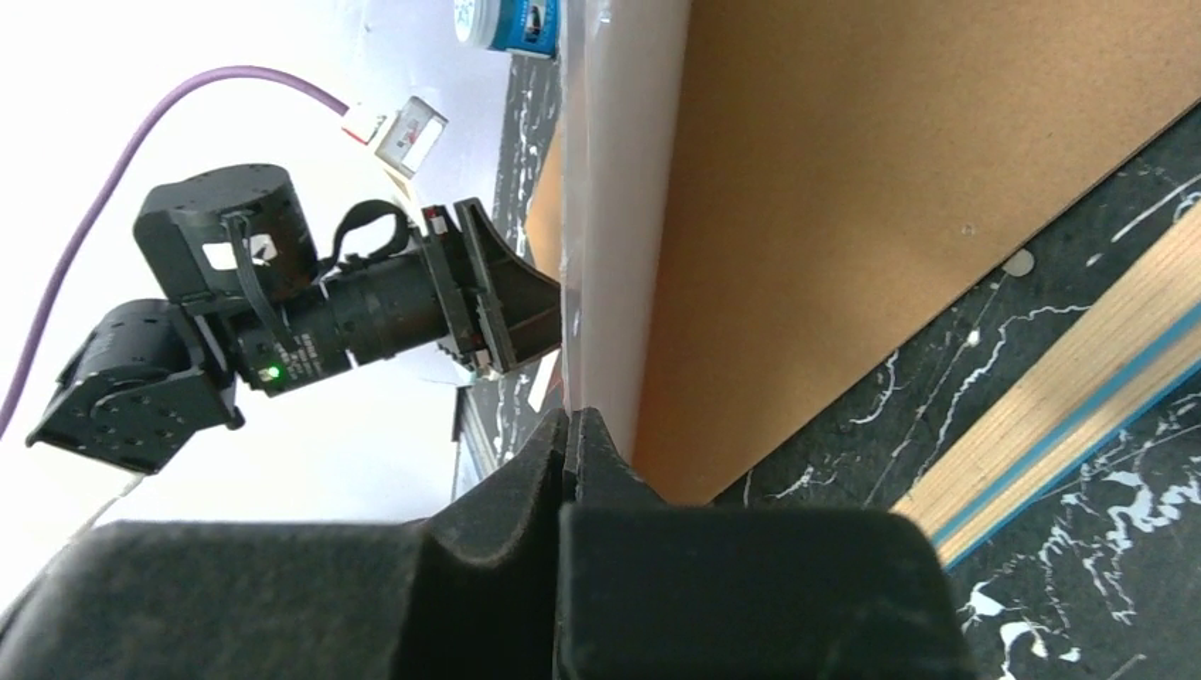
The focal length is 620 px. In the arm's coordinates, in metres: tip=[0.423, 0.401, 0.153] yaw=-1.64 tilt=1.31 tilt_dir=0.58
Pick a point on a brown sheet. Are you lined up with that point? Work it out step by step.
Brown sheet: at (898, 128)
Spot straight below the gripper: (929, 397)
Offset right in the image ≈ -0.005 m
Offset up in the image ≈ 0.091 m
Image right, in the arm's axes = (cos(yaw), sin(yaw)) = (cos(-1.64), sin(-1.64)) = (-0.069, -0.998)
Image up, in the arm's axes = (-sin(yaw), cos(yaw)) = (0.998, -0.069)
Move = offset right × image right + offset up × image up = -0.005 × (-0.069, -0.998) + 0.091 × (0.998, -0.069) = (0.091, -0.001) m
Goal = tip + move = (0.423, 0.401) + (0.091, -0.001) = (0.514, 0.400) m
Distance to move = √(0.091² + (-0.001)²) = 0.091 m
Lined up (within 0.02 m)? 0.091 ≥ 0.02, so no
